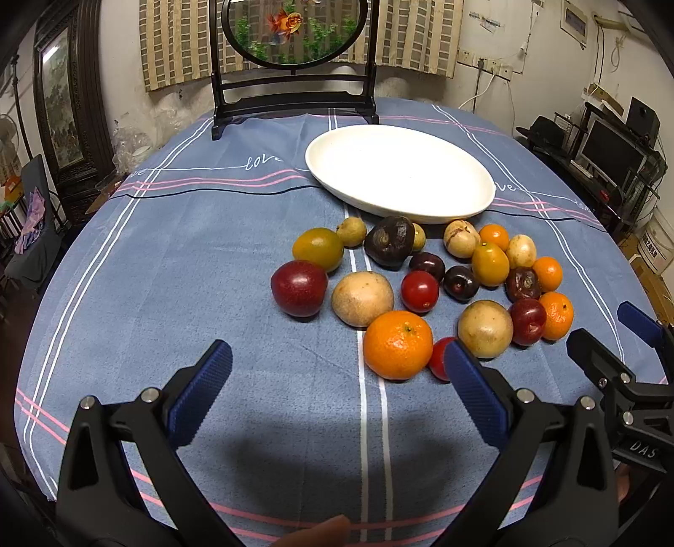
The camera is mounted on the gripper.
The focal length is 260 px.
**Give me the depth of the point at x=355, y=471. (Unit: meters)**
around 0.117 m

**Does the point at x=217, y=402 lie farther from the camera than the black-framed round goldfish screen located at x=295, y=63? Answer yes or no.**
no

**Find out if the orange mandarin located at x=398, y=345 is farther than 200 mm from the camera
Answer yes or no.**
no

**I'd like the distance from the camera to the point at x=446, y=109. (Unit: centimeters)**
around 60.7 cm

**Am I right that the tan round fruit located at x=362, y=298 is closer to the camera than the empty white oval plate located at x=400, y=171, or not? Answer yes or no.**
yes

